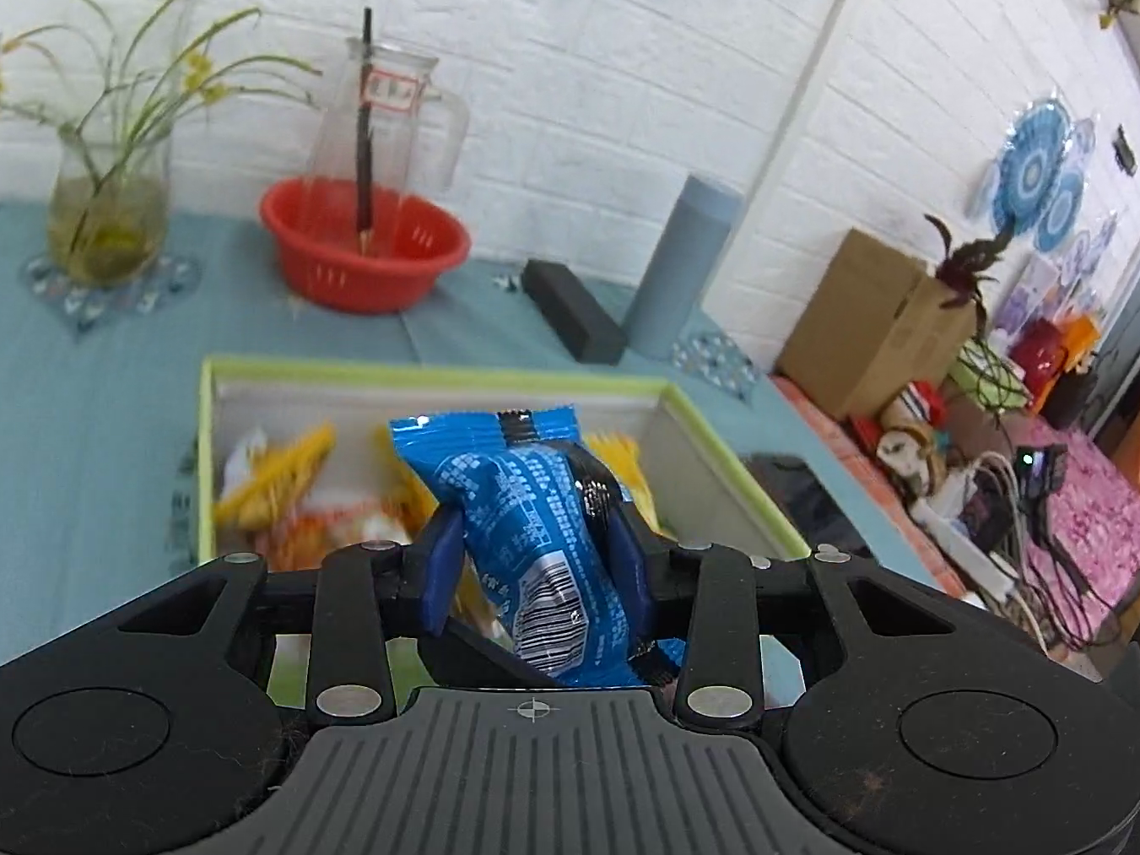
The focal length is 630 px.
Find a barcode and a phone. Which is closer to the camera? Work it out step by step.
Barcode: pixel (549, 631), depth ≈ 13.0 cm
Phone: pixel (788, 479), depth ≈ 51.7 cm
Comparison: 13.0 < 51.7
Closer: barcode
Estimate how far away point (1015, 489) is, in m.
0.68
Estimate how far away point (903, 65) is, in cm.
70.3
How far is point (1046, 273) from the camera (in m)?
1.15
